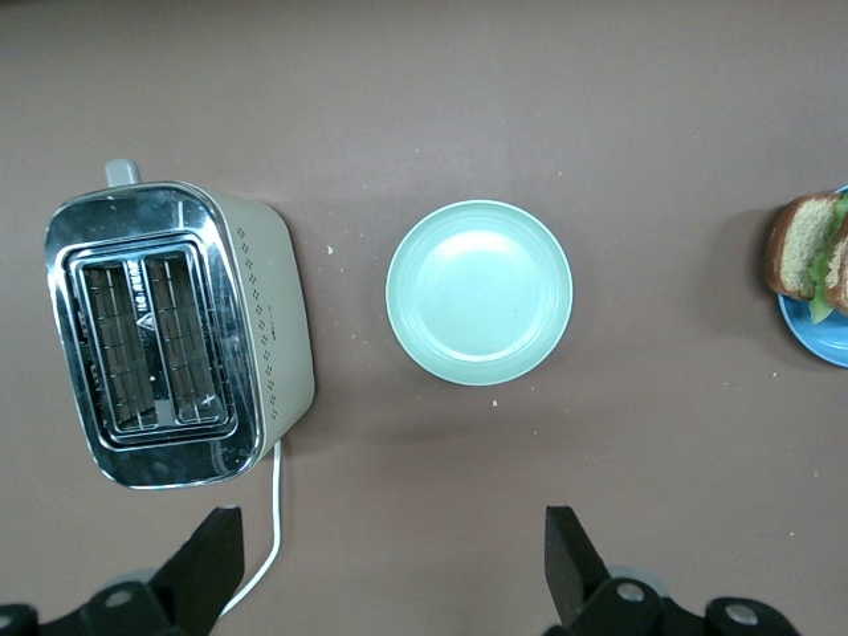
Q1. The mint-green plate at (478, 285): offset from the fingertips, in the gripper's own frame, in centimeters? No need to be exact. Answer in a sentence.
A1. In the end effector's own frame, reaching the mint-green plate at (478, 285) takes a move of 7 centimeters right, 7 centimeters up and 41 centimeters forward.

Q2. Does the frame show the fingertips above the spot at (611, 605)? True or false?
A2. True.

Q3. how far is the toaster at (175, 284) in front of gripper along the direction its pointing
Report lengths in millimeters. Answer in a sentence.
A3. To be level with the toaster at (175, 284), the gripper must still advance 271 millimeters.

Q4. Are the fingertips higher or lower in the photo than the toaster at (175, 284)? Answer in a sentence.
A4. The fingertips are lower in the photo.

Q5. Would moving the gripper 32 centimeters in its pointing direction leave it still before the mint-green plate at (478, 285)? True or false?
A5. True

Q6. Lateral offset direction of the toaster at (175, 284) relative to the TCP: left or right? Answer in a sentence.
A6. Compared with the jaws, the toaster at (175, 284) is off to the left.

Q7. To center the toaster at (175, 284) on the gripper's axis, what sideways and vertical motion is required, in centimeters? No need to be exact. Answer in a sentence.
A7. The alignment correction needed for the toaster at (175, 284) in the gripper's frame is 20 centimeters left and 7 centimeters up.

